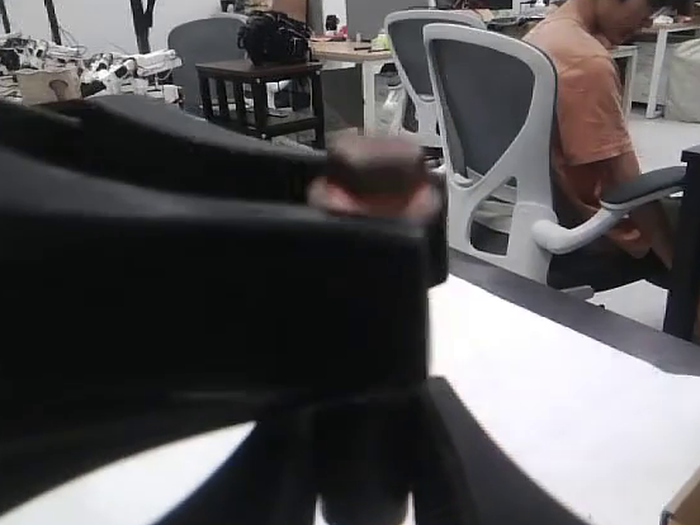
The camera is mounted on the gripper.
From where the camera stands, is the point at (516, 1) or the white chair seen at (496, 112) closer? white chair seen at (496, 112)
